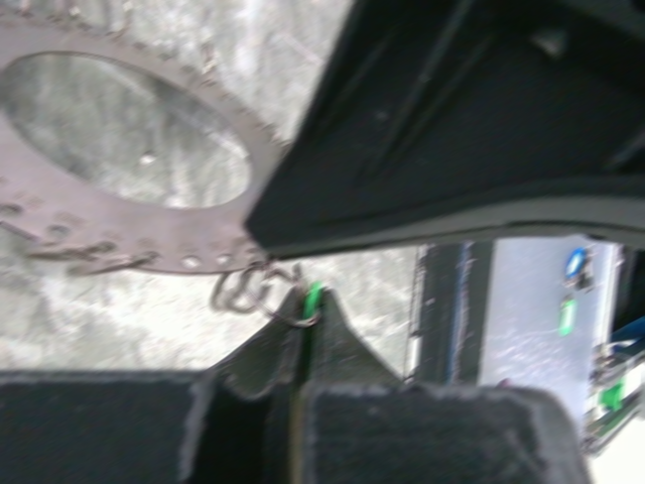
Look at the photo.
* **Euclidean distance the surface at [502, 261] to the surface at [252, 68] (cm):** 33.0
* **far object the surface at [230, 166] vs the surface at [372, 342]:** surface at [372, 342]
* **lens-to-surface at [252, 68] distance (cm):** 24.5
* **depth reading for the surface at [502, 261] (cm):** 45.2
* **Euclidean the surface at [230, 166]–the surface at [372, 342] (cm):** 17.8
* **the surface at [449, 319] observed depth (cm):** 40.2
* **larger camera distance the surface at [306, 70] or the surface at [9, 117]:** surface at [306, 70]
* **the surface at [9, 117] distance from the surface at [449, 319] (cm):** 35.4
